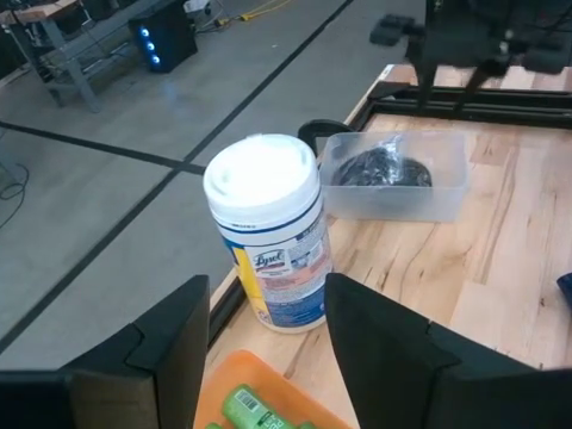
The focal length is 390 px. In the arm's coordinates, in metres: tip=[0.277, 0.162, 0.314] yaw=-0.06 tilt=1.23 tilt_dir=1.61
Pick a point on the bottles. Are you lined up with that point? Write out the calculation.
Bottles: pixel (252, 411)
Going straight down, the gripper lands: below the image
Error right in the image ≈ -0.076 m
Error up in the image ≈ 0.092 m
Image right, in the arm's axes = (cos(yaw), sin(yaw)) = (cos(-0.06), sin(-0.06)) = (0.998, -0.060)
Image up, in the arm's axes = (-sin(yaw), cos(yaw)) = (0.060, 0.998)
Move = error right × image right + error up × image up = -0.076 × (0.998, -0.060) + 0.092 × (0.060, 0.998) = (-0.070, 0.096) m
Target = tip + move = (0.277, 0.162) + (-0.070, 0.096) = (0.207, 0.258) m
Length of the move = √((-0.070)² + 0.096²) = 0.119 m
Lined up (within 0.02 m)? 0.119 ≥ 0.02, so no
